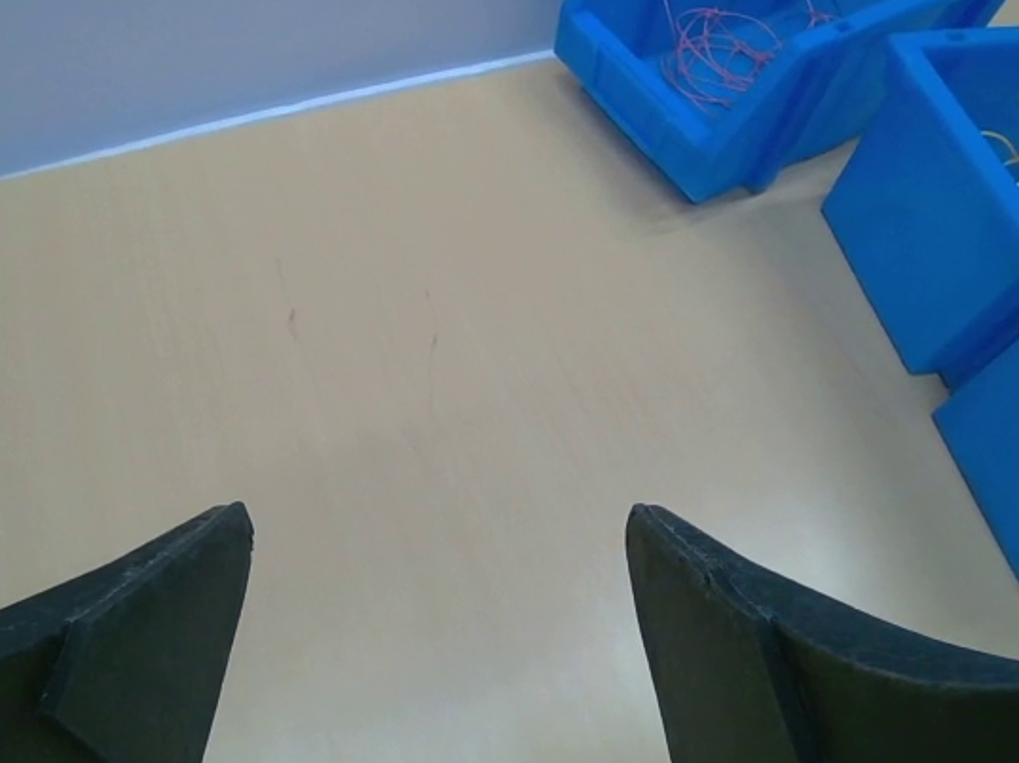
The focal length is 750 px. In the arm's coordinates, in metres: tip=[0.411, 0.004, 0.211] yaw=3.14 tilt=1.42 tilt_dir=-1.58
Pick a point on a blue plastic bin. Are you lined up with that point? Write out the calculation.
Blue plastic bin: at (944, 241)
Going straight down, the gripper lands at: (442, 706)
Offset right in the image ≈ 0.248 m
Offset up in the image ≈ 0.205 m
Image right, in the arm's axes = (cos(yaw), sin(yaw)) = (cos(3.14), sin(3.14)) = (-1.000, 0.002)
Image up, in the arm's axes = (-sin(yaw), cos(yaw)) = (-0.002, -1.000)
Move = offset right * image right + offset up * image up = 0.248 * (-1.000, 0.002) + 0.205 * (-0.002, -1.000) = (-0.248, -0.205) m
New position = tip + move = (0.411, 0.004) + (-0.248, -0.205) = (0.163, -0.201) m
Distance to move = sqrt((-0.248)^2 + (-0.205)^2) = 0.322 m
Lined up (within 0.02 m)? 0.322 >= 0.02, so no
